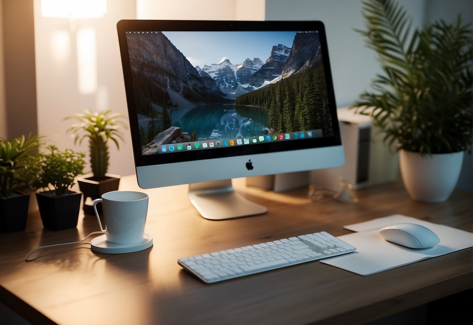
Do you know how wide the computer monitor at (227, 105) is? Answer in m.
0.484

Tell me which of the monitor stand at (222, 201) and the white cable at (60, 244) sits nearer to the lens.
white cable

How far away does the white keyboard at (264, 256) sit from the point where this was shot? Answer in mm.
1509

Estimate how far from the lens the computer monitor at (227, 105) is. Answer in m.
1.753

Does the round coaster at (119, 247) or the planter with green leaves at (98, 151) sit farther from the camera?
planter with green leaves

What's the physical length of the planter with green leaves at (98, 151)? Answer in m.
0.244

